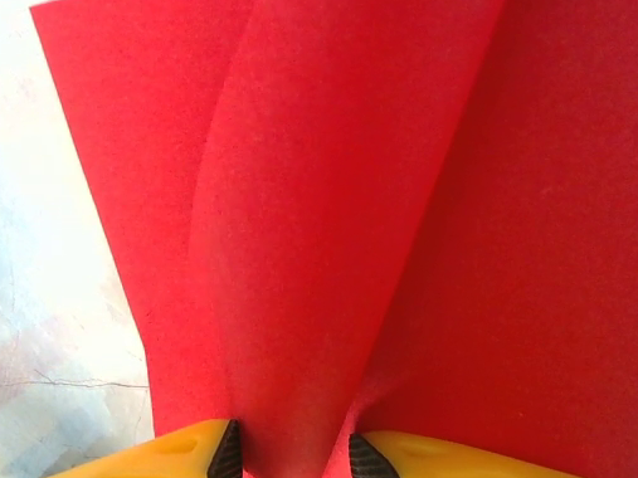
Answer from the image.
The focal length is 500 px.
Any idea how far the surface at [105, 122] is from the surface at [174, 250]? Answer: ~2.4 cm
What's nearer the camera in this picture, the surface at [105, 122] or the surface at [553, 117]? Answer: the surface at [553, 117]
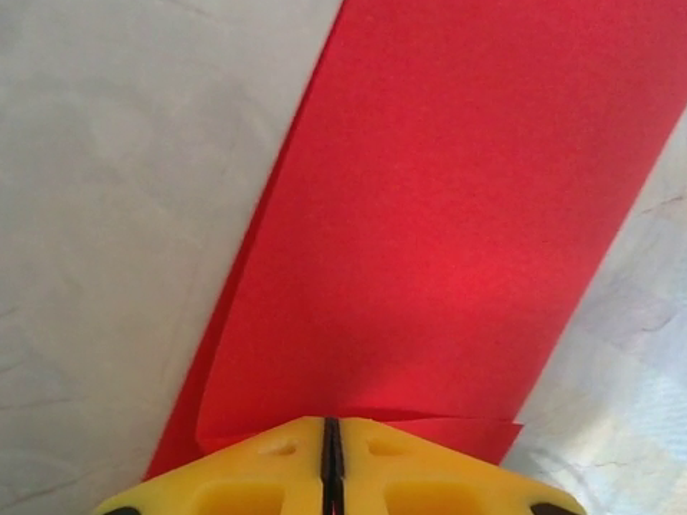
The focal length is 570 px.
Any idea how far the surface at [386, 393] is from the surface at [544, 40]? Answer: ~6.5 cm
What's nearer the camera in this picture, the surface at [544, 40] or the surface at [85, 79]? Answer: the surface at [85, 79]
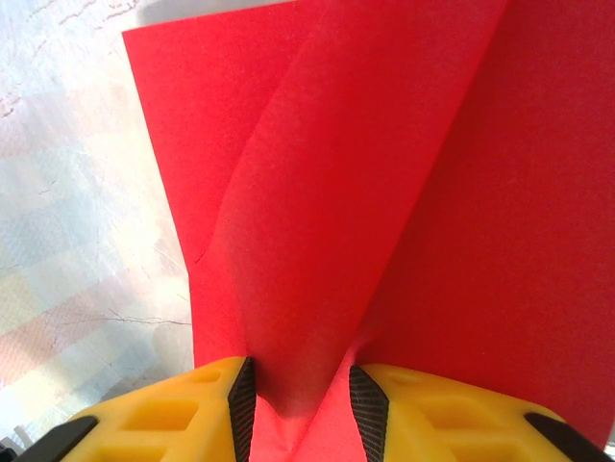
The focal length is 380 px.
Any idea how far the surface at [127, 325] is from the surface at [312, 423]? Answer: ~8.2 cm
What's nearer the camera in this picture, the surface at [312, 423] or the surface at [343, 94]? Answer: the surface at [343, 94]
